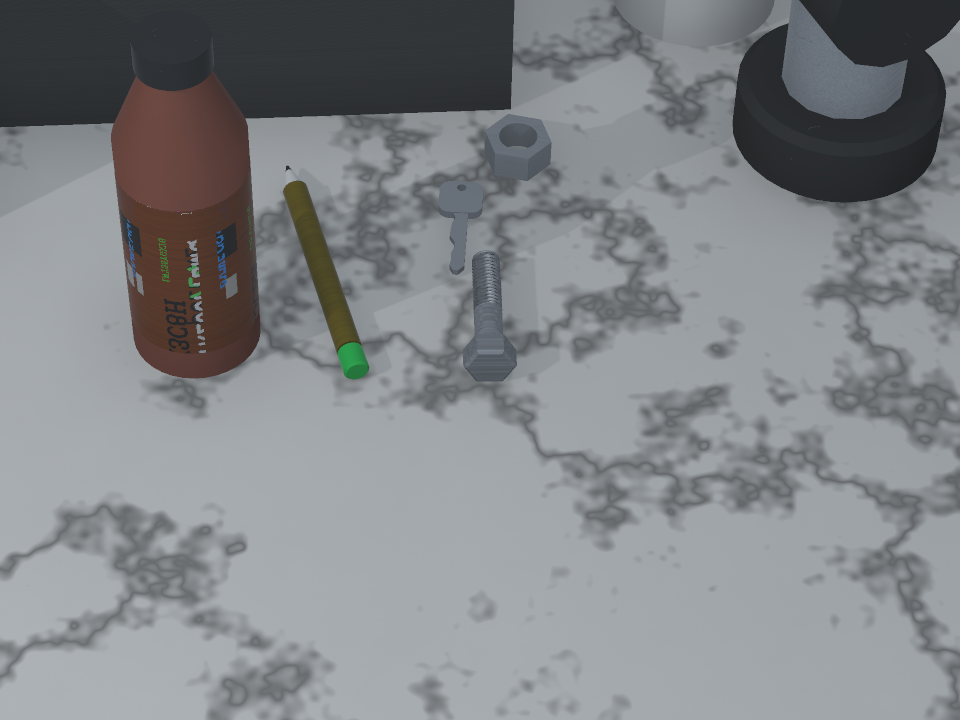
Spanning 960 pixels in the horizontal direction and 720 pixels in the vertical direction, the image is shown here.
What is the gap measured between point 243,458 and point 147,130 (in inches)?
5.57

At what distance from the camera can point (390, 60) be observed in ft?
3.87

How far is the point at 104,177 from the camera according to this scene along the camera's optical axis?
117.3 centimetres

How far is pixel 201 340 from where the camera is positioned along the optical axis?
1079 mm

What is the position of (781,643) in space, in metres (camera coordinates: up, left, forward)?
(-0.106, -0.113, 1.012)

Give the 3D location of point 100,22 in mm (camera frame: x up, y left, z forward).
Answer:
(143, 161, 1152)

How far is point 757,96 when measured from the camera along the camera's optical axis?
1.16m

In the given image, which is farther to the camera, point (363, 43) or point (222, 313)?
point (363, 43)

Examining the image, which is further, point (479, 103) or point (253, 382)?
point (479, 103)

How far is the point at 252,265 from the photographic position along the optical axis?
42.30 inches

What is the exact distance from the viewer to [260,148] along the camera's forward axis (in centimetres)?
118.7

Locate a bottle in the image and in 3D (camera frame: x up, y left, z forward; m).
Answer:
(185, 204), at (0.059, 0.111, 1.023)

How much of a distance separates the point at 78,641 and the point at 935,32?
428 millimetres

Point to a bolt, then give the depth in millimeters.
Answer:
(489, 336), 1089 millimeters

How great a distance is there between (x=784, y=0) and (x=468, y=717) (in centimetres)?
42.8

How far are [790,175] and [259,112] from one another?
235mm

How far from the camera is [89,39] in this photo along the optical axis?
45.63 inches

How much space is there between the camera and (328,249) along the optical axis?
1135mm

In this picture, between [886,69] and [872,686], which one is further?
[886,69]
